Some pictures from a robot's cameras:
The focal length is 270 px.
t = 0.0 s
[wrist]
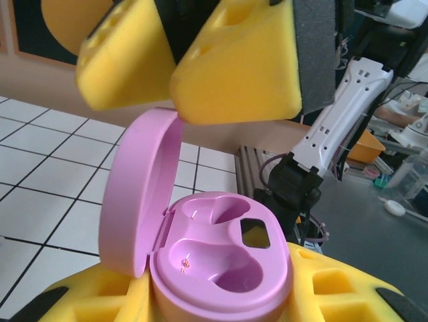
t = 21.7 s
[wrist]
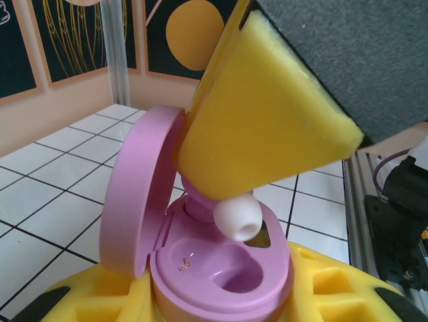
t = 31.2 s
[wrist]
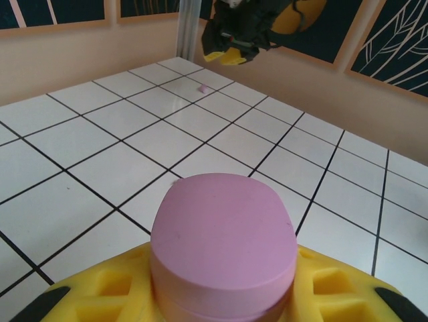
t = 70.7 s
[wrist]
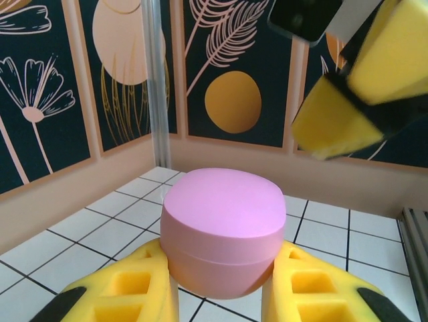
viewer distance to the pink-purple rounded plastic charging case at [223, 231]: 6.7 centimetres.
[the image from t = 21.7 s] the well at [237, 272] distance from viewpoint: 6.4 centimetres.
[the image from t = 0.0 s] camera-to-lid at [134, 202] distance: 5.5 centimetres.
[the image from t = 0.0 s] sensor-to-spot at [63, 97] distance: 72.3 centimetres.
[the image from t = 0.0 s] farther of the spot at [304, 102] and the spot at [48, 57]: The spot at [48, 57].
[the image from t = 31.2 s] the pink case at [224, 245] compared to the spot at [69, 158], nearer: The pink case at [224, 245].
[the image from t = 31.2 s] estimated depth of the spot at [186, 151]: 44.0 centimetres.
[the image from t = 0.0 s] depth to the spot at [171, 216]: 7.7 centimetres.
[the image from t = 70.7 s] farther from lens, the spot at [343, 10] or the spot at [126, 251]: The spot at [126, 251].
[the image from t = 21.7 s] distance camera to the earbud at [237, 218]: 6.6 centimetres.
